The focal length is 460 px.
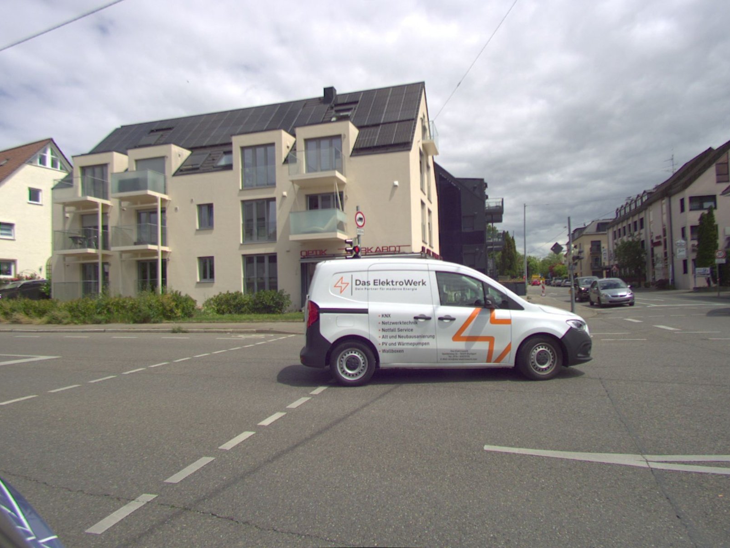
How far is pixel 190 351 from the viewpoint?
36.1 ft

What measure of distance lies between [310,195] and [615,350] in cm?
1702

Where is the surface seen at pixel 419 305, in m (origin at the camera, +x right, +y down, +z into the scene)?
(0.77, 0.43, 6.40)

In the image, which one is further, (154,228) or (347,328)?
(154,228)

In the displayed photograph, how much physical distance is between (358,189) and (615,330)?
43.5 ft

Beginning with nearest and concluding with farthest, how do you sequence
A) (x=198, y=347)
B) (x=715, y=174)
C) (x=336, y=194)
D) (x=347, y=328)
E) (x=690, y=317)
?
(x=347, y=328)
(x=198, y=347)
(x=690, y=317)
(x=336, y=194)
(x=715, y=174)

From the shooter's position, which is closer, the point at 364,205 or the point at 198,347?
the point at 198,347

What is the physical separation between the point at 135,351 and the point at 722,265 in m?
45.0

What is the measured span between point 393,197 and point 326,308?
51.3 ft

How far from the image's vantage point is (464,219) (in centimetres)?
3809

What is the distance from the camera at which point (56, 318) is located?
68.3 ft

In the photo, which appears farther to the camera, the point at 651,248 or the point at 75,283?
the point at 651,248

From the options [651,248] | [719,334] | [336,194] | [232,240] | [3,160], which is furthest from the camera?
[651,248]

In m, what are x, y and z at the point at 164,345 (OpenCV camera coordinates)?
(-5.45, 1.89, 12.45)

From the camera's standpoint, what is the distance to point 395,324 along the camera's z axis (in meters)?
6.36

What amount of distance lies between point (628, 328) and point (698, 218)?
41.1 m

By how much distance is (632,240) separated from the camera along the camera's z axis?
54490 millimetres

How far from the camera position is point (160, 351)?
11.0 m

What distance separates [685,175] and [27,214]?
2337 inches

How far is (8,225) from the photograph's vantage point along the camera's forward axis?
3580 cm

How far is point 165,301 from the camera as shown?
19498 millimetres

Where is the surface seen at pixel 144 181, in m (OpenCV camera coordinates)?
(-11.39, -4.65, 23.74)

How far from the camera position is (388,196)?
2149 cm
